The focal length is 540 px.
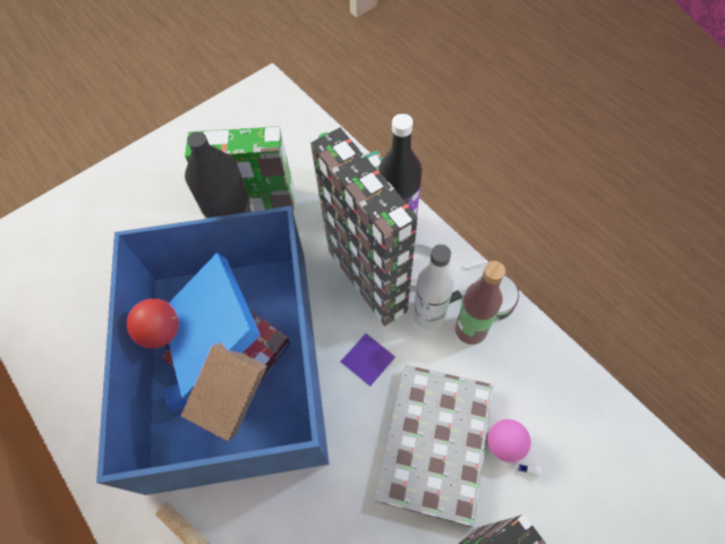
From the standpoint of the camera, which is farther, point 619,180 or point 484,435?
point 619,180

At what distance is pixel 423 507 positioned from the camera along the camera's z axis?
0.821 m

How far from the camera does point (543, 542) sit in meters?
0.549

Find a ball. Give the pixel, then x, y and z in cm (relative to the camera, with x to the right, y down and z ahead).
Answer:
(509,440), at (22.6, 25.9, 82.9)

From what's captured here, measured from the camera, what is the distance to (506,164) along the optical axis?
2.283 meters

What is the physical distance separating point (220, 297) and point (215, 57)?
215.8 cm

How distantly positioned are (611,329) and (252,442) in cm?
148.9

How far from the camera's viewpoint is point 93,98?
254.1 cm

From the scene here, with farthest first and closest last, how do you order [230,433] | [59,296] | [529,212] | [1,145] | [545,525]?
[1,145] → [529,212] → [59,296] → [545,525] → [230,433]

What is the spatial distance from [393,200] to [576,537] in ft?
1.918

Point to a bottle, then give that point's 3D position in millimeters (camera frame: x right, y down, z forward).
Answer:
(480, 305), at (184, 52, 838)

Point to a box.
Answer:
(365, 224)

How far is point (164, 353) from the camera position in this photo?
978 millimetres

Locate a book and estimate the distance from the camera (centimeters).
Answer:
(436, 445), 86.2 centimeters

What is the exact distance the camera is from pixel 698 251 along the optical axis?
206.3 cm

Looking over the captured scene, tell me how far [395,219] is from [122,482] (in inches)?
20.48

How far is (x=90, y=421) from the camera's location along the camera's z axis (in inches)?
36.54

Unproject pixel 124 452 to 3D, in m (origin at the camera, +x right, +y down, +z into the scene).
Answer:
(-0.353, 0.268, 0.798)

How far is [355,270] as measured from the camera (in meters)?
0.958

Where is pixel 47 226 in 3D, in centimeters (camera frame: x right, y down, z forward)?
(-65.5, -9.5, 111.9)

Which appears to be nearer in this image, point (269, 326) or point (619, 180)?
point (269, 326)
